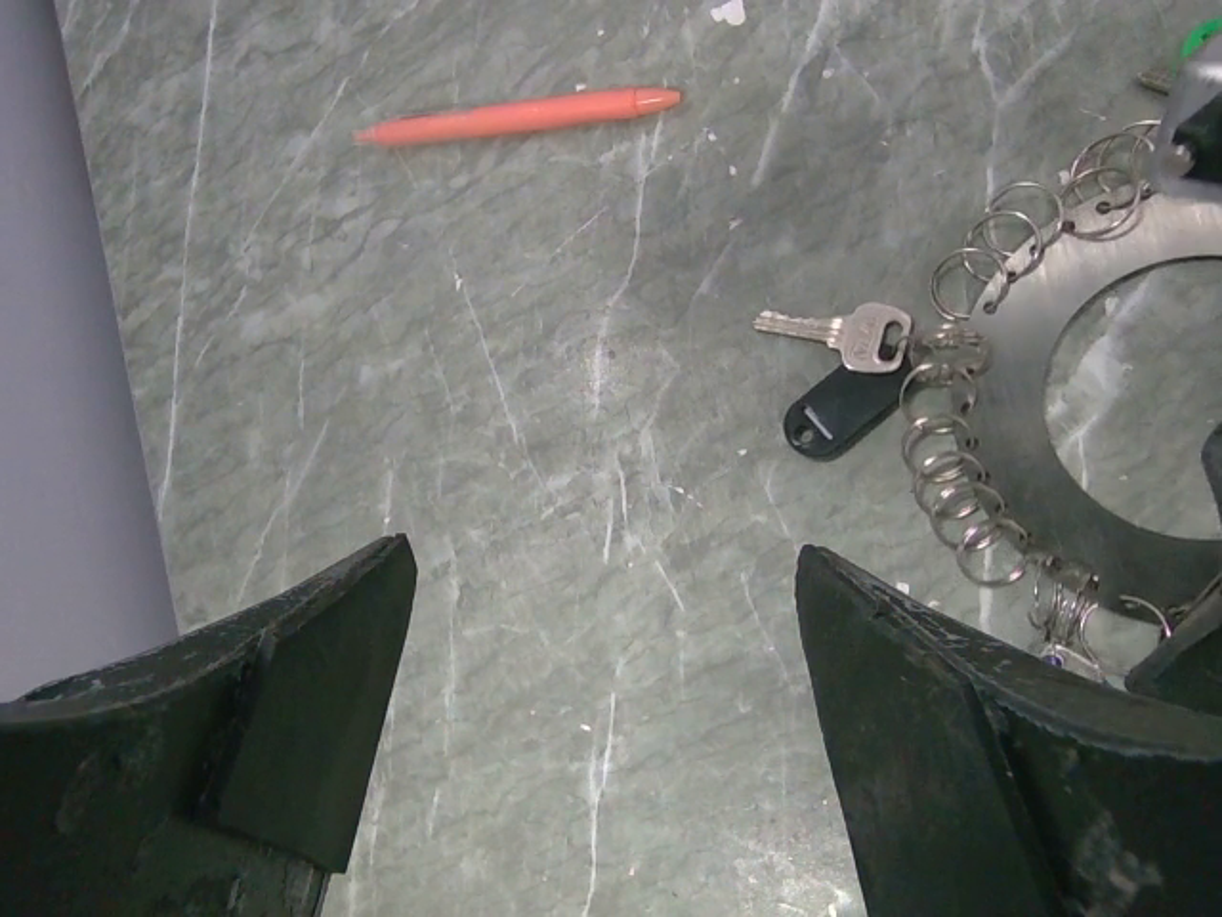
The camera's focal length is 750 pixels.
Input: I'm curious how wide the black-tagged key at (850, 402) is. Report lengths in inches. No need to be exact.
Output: Approx. 1 inch
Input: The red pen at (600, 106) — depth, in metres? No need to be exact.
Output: Approx. 0.29 metres
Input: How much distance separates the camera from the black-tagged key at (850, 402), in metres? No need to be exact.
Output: Approx. 0.25 metres
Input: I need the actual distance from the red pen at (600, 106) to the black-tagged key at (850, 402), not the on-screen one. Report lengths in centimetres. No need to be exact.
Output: Approx. 15 centimetres
